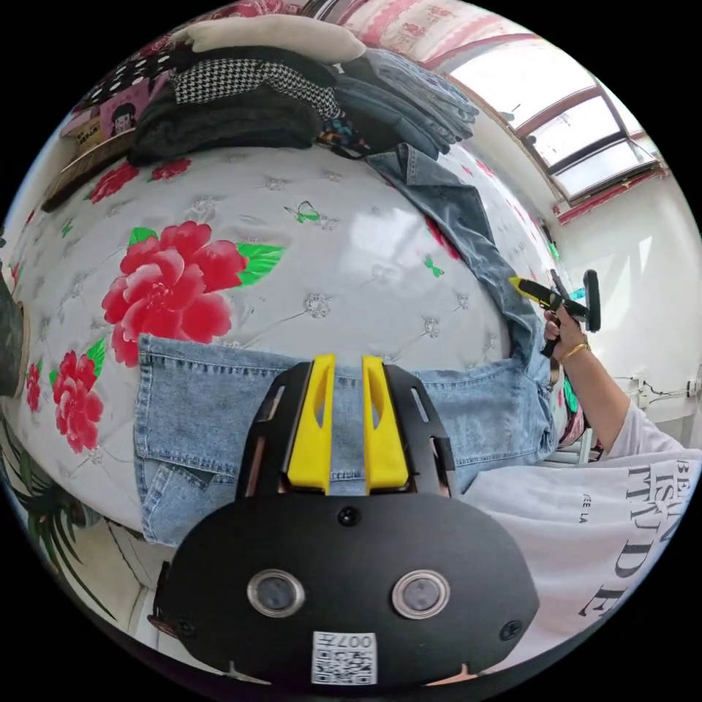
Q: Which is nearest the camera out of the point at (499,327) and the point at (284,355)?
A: the point at (284,355)
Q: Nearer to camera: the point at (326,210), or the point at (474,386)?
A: the point at (326,210)
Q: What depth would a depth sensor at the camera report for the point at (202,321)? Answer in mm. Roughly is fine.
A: 209 mm
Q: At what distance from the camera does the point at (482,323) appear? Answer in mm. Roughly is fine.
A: 431 mm
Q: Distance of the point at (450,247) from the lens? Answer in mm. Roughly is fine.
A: 437 mm
